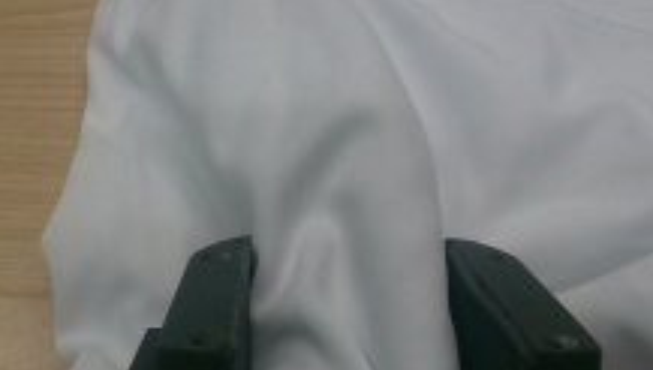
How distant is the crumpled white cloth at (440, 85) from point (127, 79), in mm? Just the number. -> 64
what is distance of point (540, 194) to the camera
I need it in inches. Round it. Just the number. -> 4
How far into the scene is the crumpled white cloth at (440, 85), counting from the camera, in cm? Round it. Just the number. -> 12
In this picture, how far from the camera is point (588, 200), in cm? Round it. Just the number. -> 10
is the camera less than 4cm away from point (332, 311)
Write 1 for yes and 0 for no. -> 0
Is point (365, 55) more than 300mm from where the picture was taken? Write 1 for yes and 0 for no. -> 0
